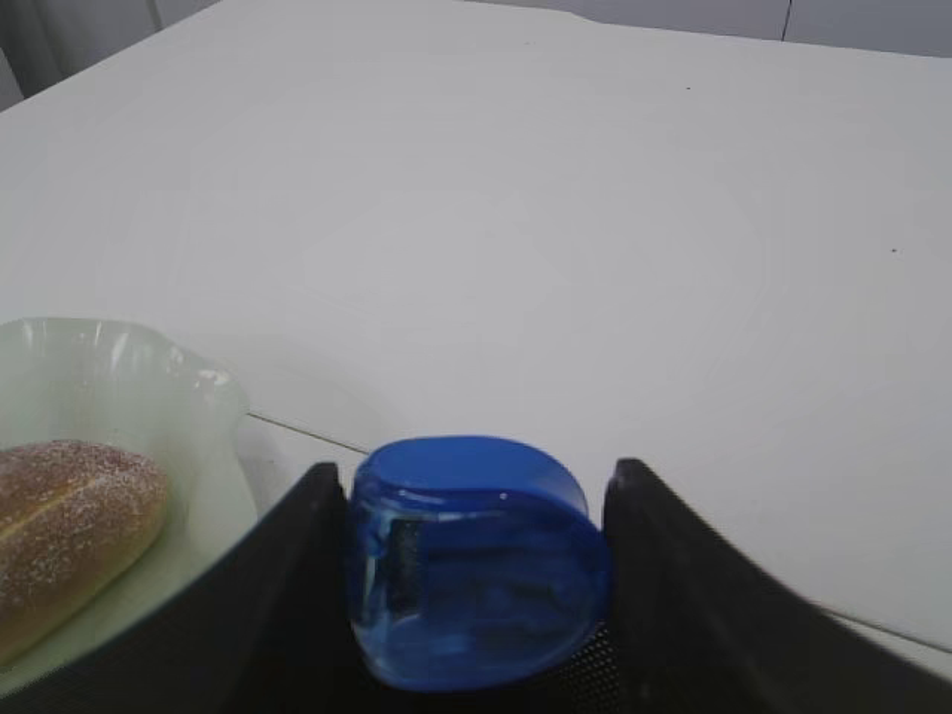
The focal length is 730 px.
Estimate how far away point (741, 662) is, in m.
0.066
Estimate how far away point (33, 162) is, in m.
0.582
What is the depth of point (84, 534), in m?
0.262
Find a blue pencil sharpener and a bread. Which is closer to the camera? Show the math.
Blue pencil sharpener: at (476, 560), depth ≈ 10.7 cm
Bread: at (66, 505), depth ≈ 26.1 cm
Compare the depths: 10.7 < 26.1
Closer to the camera: blue pencil sharpener
